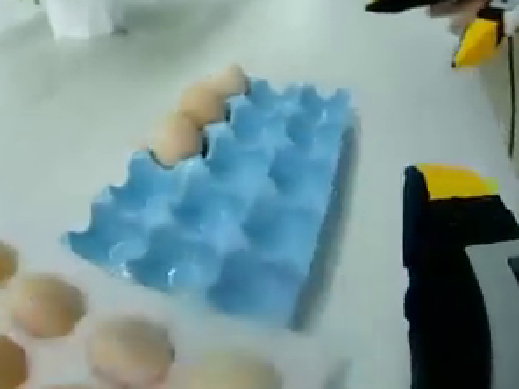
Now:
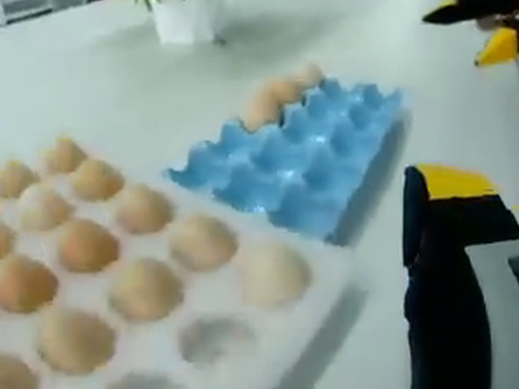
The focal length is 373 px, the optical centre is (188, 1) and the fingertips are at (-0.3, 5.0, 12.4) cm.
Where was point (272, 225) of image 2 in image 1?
[214, 313]
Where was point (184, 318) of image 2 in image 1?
out of view
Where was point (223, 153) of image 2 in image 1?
[134, 200]
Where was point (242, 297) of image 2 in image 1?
out of view
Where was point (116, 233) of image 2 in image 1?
[16, 338]
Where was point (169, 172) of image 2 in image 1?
[69, 237]
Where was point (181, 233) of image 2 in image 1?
[97, 344]
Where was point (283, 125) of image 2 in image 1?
[206, 154]
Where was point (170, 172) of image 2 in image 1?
[71, 237]
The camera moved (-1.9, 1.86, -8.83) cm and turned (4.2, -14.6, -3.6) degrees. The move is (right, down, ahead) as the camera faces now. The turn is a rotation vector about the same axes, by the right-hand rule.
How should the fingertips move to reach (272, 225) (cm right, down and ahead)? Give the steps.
Match in image 1: (214, 313)
Lens distortion: too large to triangulate
Depth ≈ 20.5 cm
Right of the camera ≈ 5.4 cm
Down from the camera ≈ 14.5 cm
Offset = (right, down, depth) − fingertips = (5.4, 14.5, 20.5) − (-0.3, 5.0, 12.4) = (5.7, 9.5, 8.1) cm
Between the fingers? no
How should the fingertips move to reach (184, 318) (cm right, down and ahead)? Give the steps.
Match in image 1: out of view, so can't triangulate
Depth ≈ 14.1 cm
Right of the camera ≈ -0.2 cm
Down from the camera ≈ 16.5 cm
Offset = (right, down, depth) − fingertips = (-0.2, 16.5, 14.1) − (-0.3, 5.0, 12.4) = (0.1, 11.5, 1.7) cm
Between the fingers? no
